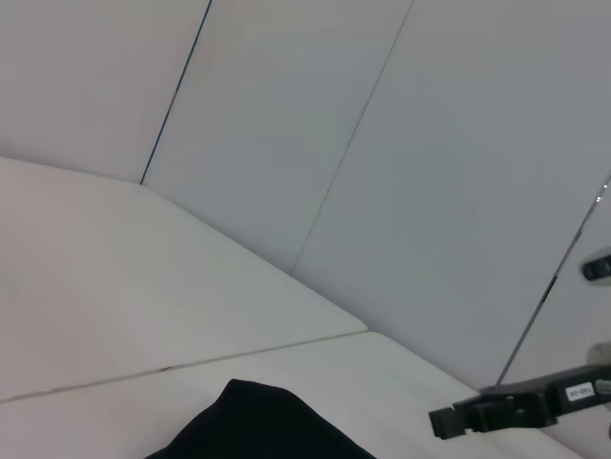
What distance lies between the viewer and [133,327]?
574 millimetres

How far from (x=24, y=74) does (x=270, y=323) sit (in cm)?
56.3

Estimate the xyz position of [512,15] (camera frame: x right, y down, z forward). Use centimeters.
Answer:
(31.6, -32.2, 87.1)

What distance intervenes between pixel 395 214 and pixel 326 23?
36.3 centimetres

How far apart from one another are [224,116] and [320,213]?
0.931 feet

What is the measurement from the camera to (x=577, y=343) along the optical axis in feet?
2.641

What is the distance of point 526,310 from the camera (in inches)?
33.07

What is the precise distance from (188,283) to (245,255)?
261mm

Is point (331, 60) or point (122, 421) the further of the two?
point (331, 60)

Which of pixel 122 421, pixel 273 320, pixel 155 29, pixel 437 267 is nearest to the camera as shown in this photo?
pixel 122 421

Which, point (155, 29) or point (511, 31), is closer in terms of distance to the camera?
point (511, 31)

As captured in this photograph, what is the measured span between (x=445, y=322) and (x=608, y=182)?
30.1cm

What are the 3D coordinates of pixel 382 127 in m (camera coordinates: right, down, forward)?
(0.138, -0.174, 0.963)

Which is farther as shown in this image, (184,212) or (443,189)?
(184,212)

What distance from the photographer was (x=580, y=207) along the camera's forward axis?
813 millimetres

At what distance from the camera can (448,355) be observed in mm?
891

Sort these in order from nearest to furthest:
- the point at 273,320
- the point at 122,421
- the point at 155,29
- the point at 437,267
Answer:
the point at 122,421 < the point at 273,320 < the point at 437,267 < the point at 155,29

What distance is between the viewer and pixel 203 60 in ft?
3.771

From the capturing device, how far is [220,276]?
0.846 m

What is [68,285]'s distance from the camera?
0.601 metres

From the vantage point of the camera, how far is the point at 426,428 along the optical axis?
0.650 meters

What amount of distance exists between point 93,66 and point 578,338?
87.5cm

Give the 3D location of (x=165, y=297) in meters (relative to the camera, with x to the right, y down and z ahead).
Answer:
(-0.156, 0.076, 0.683)
